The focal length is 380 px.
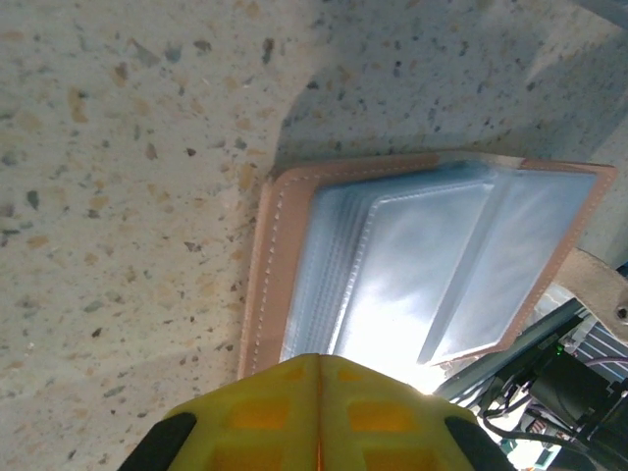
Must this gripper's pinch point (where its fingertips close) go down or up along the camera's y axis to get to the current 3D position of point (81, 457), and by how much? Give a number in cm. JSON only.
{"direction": "down", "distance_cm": 2.1}

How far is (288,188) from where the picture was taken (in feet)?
0.28

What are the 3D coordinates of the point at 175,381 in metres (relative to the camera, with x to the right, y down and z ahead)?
(-0.036, 0.038, 0.099)

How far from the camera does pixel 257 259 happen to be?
3.55 inches

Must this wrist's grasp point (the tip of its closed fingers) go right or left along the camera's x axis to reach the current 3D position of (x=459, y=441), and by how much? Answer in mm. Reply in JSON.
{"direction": "right", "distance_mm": 20}

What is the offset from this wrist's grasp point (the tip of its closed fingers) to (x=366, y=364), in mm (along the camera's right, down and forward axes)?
(16, 9, 33)

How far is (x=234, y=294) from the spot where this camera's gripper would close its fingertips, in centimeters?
2.9

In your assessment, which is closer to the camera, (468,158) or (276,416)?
(276,416)

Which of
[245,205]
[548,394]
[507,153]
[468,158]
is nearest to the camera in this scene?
[245,205]

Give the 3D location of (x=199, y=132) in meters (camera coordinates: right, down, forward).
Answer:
(-0.021, -0.019, 0.069)

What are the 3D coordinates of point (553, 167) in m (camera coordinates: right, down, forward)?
(0.087, -0.025, 0.137)

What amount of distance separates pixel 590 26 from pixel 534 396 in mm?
409

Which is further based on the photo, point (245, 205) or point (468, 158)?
point (468, 158)

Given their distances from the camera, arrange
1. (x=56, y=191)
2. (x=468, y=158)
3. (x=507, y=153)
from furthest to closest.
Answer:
(x=507, y=153)
(x=468, y=158)
(x=56, y=191)

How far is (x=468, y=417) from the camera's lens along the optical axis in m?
0.06

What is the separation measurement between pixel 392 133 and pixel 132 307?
0.245 ft

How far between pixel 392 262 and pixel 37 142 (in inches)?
3.16

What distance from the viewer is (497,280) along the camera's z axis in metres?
0.16

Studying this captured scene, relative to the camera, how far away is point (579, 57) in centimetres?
13.9

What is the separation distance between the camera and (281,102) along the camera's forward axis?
7.6 cm

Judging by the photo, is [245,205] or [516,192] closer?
[245,205]

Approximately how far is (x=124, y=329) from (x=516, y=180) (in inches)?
4.90

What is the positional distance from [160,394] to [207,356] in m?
0.01

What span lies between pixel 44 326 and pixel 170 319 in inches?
0.96

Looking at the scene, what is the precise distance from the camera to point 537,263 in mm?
167

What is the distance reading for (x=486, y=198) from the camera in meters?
0.12

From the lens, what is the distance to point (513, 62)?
11.7 cm
